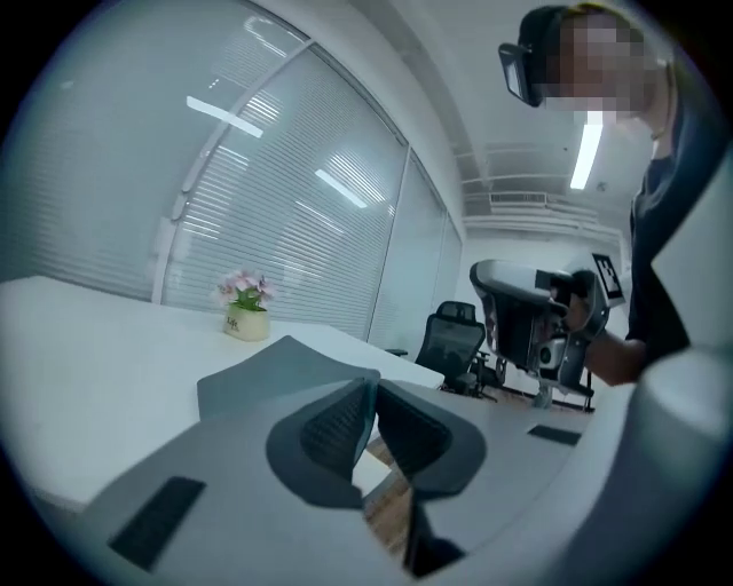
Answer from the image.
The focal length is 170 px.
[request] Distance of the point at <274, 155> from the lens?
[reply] About 54.1 cm from the camera.
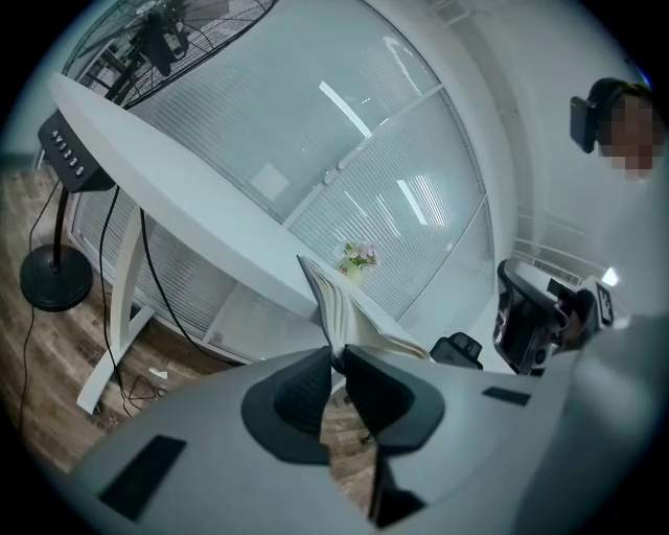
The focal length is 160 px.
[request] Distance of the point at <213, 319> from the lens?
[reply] About 67.5 cm from the camera.
